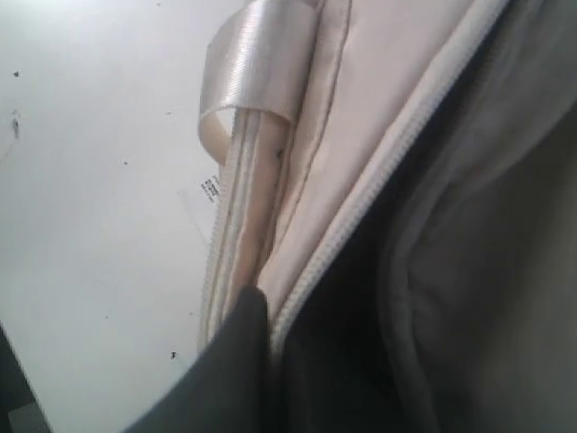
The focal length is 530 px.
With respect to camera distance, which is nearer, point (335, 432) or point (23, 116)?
point (335, 432)

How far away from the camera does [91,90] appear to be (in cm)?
37.1

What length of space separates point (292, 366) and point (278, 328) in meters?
0.013

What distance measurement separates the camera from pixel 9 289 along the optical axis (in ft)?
1.068

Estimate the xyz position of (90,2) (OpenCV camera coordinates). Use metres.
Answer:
(-0.152, -0.165, 0.402)

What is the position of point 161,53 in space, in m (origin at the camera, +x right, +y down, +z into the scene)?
(-0.090, -0.116, 0.371)

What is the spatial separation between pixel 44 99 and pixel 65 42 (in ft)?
0.165

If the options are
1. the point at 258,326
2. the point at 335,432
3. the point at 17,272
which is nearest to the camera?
the point at 335,432

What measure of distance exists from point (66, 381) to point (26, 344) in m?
0.035

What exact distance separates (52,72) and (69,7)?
0.061 metres

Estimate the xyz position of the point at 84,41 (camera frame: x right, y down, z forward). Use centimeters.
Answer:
(-15.1, -13.0, 38.9)

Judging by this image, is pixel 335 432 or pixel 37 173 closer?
pixel 335 432

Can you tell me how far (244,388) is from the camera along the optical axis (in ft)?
0.261

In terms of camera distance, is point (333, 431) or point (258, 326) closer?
point (333, 431)

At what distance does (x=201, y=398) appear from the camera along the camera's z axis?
76 millimetres

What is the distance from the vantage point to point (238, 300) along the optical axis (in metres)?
0.112

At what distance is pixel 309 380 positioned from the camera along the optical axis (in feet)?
0.273

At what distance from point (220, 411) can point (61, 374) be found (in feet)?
0.873

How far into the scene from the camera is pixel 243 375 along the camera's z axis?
0.083 meters

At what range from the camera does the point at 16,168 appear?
0.358 metres

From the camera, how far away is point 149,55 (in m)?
0.372

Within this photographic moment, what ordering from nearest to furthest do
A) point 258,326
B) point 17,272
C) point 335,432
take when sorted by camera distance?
point 335,432 → point 258,326 → point 17,272

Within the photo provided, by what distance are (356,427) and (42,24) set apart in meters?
0.425
